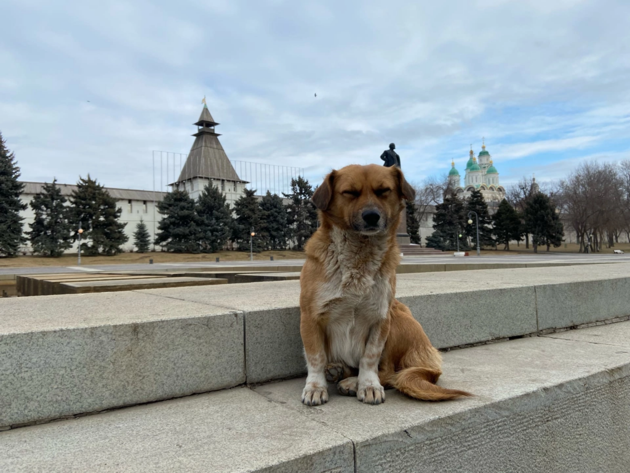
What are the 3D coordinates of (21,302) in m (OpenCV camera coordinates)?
(-2.35, 0.53, 3.53)

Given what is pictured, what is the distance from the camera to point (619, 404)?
311 cm

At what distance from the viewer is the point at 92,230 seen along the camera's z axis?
156 feet

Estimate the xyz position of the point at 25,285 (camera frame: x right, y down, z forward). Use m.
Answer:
(-6.45, 1.09, 9.81)

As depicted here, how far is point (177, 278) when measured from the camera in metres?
6.43

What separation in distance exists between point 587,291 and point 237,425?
4292mm

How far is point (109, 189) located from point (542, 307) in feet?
236

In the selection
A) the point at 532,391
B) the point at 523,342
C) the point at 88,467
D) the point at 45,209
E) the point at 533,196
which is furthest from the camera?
the point at 533,196

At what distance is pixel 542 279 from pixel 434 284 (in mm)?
1497

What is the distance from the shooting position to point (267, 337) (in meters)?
2.90

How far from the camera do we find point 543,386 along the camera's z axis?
8.85 ft

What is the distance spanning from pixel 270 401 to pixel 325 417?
40 centimetres

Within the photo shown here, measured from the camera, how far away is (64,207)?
47.3 metres

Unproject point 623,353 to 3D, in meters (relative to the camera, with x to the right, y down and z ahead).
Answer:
(2.50, 0.95, 3.56)

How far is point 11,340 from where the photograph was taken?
6.93 feet

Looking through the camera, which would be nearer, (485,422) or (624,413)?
(485,422)

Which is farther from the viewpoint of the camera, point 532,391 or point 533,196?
point 533,196

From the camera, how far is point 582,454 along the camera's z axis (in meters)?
2.85

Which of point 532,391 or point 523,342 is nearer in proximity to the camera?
point 532,391

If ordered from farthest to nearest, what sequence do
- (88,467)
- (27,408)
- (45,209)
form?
1. (45,209)
2. (27,408)
3. (88,467)

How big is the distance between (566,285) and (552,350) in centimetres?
114

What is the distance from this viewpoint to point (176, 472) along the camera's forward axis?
167 cm

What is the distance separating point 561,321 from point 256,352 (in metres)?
3.43
